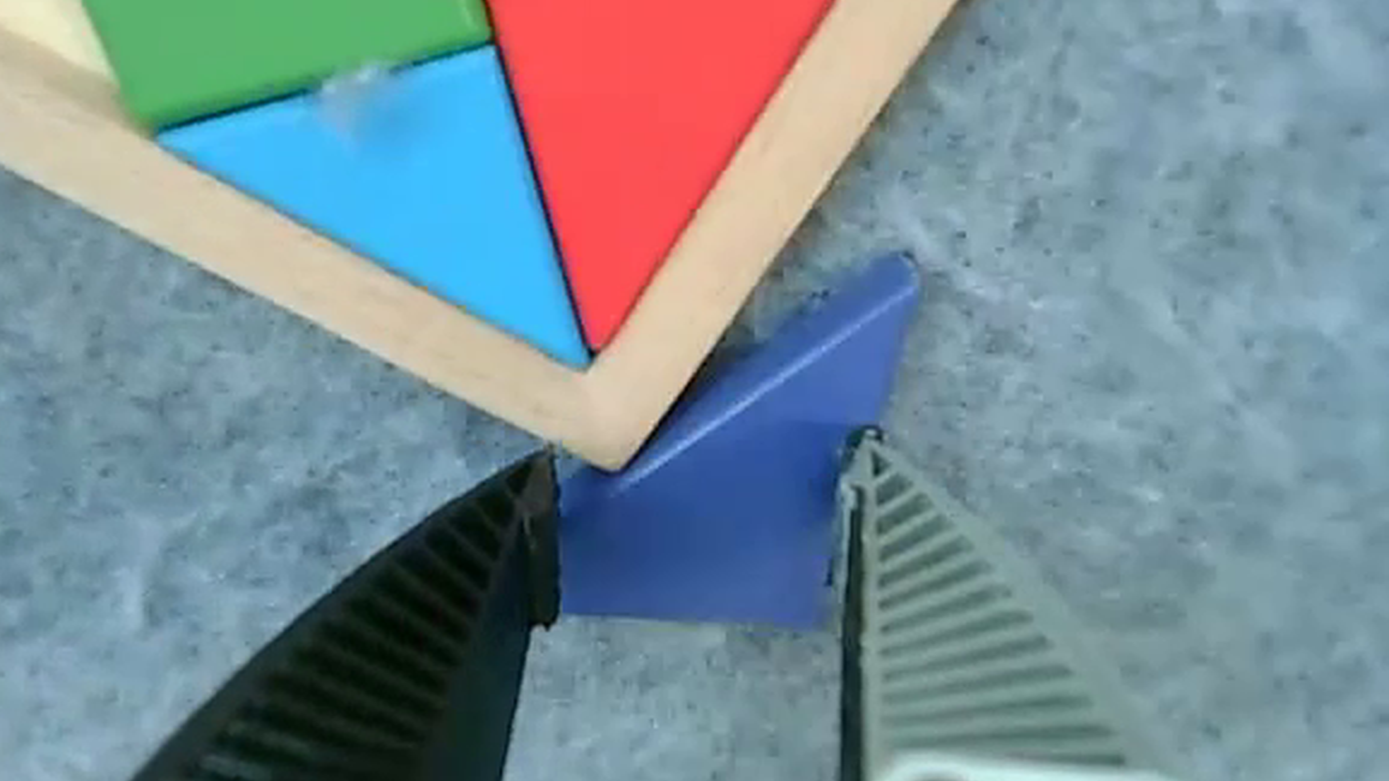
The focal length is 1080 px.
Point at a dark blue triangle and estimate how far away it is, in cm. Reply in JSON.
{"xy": [746, 433], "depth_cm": 12.1}
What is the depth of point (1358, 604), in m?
0.136
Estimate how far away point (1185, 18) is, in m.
0.107
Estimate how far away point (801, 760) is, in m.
0.150
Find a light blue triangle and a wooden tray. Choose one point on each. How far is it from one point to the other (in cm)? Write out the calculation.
Light blue triangle: pixel (416, 193), depth ≈ 10.7 cm
Wooden tray: pixel (842, 85), depth ≈ 10.3 cm
Gap in the image plane ≈ 4.2 cm
Depth gap = 10.7 - 10.3 = 0.4 cm
Total distance = √(gap in the image plane² + depth gap²) = √(4.2² + 0.4²) = 4.2 cm
